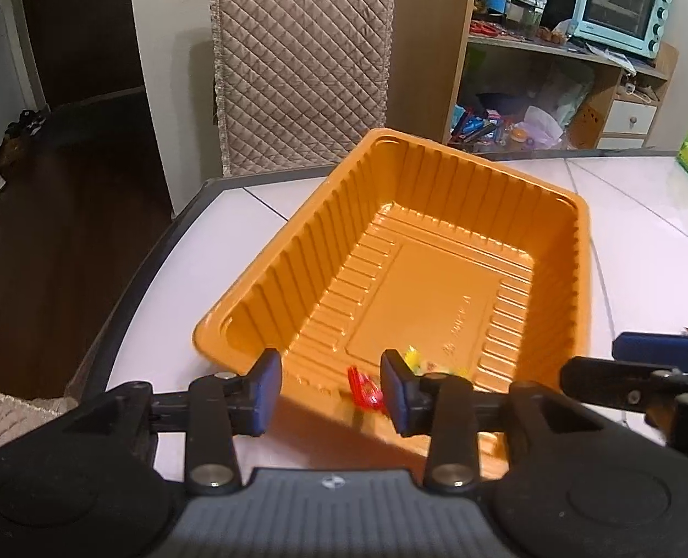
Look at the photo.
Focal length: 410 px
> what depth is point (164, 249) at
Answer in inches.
It's 13.5 inches away.
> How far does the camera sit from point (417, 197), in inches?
Around 15.0 inches.
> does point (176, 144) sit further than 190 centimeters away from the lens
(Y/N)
N
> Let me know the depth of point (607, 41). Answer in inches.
34.5 inches or so.
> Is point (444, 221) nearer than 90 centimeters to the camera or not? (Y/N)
Y
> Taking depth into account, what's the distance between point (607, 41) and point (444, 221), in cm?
That's roughly 106.9 centimeters.
